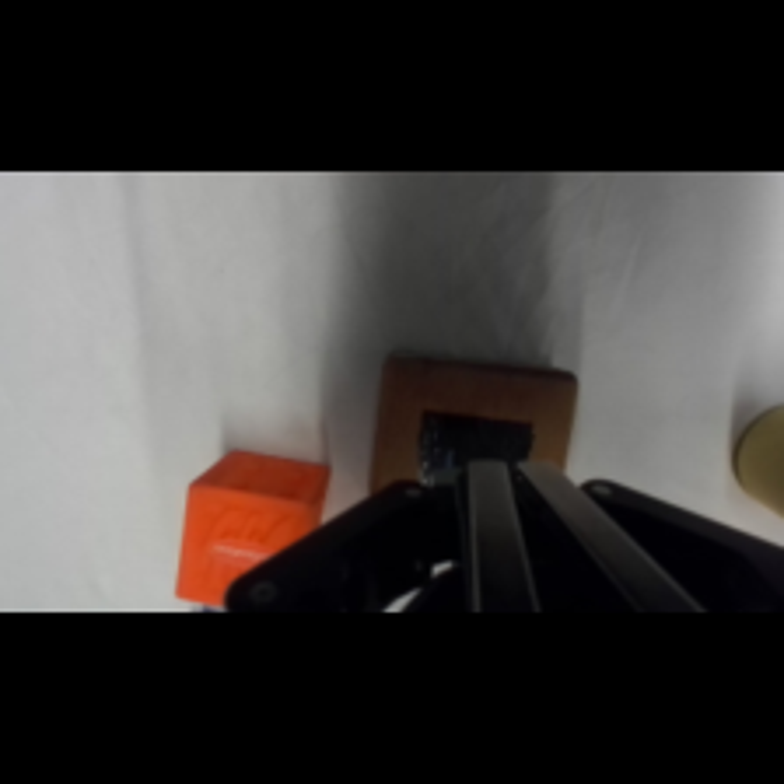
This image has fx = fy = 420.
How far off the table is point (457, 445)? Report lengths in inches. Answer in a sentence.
Relative to the table, the height of point (457, 445) is 1.5 inches.
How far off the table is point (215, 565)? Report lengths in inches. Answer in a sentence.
Relative to the table, the height of point (215, 565) is 2.0 inches.
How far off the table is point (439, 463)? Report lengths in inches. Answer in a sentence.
Point (439, 463) is 1.4 inches above the table.
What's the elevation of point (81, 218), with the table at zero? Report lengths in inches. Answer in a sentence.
Measured up from the table, point (81, 218) is at 0.0 inches.
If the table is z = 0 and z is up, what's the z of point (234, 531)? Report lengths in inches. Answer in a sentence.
Relative to the table, the height of point (234, 531) is 2.0 inches.
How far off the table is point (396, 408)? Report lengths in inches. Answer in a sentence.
Relative to the table, the height of point (396, 408) is 1.4 inches.
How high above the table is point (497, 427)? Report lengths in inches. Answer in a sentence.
Measured up from the table, point (497, 427) is at 1.5 inches.
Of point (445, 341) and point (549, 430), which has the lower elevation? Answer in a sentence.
The one that's lower is point (445, 341).
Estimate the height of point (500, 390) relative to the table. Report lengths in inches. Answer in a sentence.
Point (500, 390) is 1.5 inches above the table.
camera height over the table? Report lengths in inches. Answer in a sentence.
The camera is 9.0 inches above the table.
